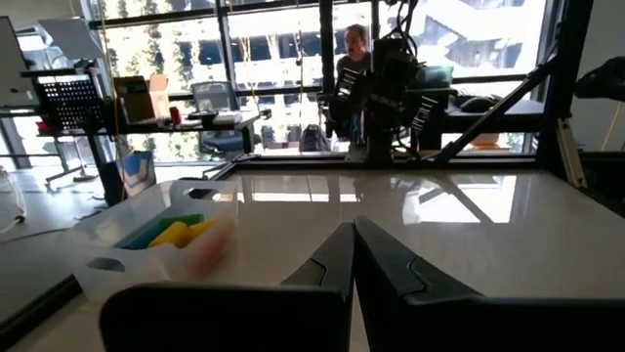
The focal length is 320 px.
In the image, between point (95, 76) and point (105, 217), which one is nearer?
point (105, 217)

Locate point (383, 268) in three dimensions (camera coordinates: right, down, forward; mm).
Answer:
(15, 20, 72)

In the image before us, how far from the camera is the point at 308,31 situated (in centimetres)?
330.6

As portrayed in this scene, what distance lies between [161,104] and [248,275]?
2.386 m

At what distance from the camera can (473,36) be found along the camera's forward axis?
321.9cm

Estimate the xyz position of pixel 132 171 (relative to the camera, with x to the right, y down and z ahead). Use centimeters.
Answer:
(-159.2, -6.5, 272.9)

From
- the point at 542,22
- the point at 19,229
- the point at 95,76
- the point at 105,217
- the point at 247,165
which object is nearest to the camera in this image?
the point at 105,217

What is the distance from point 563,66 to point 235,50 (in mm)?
3344

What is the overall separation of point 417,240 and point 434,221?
0.064 metres

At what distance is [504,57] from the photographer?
323.1cm

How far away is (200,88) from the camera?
346.9 cm

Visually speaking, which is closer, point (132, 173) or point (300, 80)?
point (132, 173)

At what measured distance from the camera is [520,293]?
0.331m

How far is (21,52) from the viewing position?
309.6 cm

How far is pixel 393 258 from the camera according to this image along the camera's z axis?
0.239 feet

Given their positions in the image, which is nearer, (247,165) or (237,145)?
(247,165)

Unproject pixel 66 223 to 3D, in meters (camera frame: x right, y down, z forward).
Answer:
(-2.073, 0.369, 2.607)

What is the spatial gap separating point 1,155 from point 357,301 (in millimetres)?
5025

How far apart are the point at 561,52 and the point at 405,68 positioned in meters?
0.331

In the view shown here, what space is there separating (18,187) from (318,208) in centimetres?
446.3

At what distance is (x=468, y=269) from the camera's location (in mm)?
377

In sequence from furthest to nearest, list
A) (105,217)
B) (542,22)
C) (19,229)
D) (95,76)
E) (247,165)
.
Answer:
(542,22) → (19,229) → (95,76) → (247,165) → (105,217)

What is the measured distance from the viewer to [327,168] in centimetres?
76.9
